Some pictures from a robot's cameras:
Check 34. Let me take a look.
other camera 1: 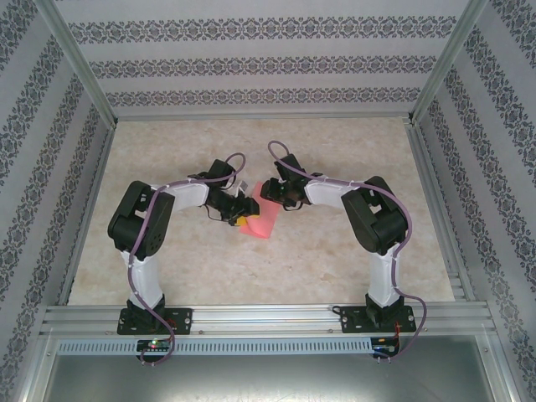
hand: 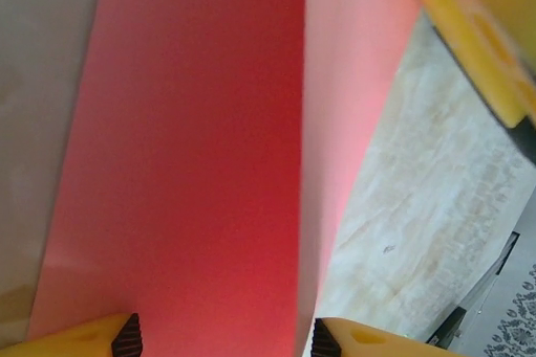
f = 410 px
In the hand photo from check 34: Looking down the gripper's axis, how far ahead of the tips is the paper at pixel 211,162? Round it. 1 cm.
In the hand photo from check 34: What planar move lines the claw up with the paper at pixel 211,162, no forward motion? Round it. Left 0 cm, then up 4 cm.
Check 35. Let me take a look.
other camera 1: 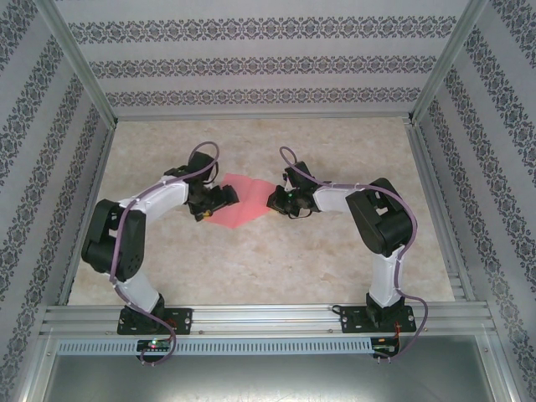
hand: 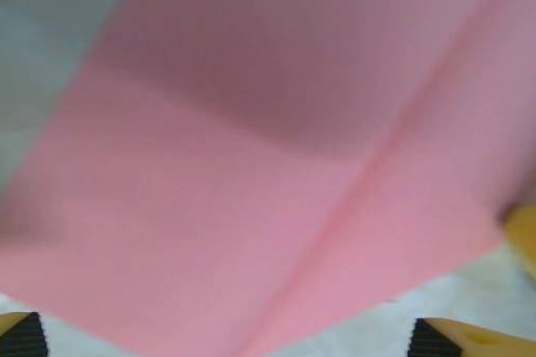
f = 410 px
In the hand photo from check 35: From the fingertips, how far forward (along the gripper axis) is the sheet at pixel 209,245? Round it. 4 cm.
